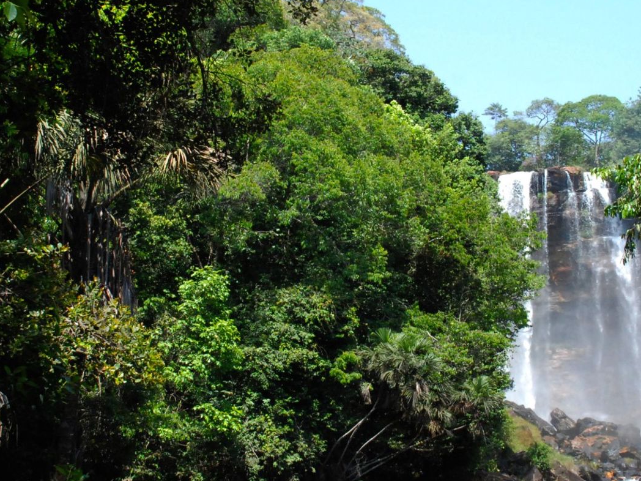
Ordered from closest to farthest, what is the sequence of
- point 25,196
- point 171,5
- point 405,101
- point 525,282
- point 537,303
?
point 171,5, point 25,196, point 525,282, point 405,101, point 537,303

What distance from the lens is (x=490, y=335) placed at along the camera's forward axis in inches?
965

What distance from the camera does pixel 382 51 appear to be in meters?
39.0

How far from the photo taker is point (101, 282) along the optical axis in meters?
13.9

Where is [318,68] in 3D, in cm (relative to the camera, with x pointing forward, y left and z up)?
(2687, 4, 536)

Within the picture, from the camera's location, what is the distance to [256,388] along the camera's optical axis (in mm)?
20711

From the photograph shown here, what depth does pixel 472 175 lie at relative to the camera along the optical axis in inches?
1303

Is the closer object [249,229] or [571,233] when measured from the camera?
[249,229]

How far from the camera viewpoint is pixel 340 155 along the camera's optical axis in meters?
22.8

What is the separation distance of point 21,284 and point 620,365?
4171 centimetres

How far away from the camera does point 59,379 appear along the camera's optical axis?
9789 mm

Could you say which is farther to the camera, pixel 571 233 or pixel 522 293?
pixel 571 233

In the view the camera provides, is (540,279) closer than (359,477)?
No

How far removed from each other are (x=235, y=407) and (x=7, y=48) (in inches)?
547

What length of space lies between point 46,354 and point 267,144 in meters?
13.8

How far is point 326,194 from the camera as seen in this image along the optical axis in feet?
71.2

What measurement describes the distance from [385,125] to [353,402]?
28.5 ft

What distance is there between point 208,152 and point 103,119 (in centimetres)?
147

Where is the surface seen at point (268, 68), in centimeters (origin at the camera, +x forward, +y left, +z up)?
(2465, 148, 490)

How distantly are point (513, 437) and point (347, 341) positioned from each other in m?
9.13

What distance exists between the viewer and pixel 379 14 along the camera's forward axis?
69.0 meters

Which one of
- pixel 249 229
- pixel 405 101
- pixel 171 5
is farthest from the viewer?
pixel 405 101

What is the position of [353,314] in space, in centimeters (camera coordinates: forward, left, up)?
(2244, -87, -192)
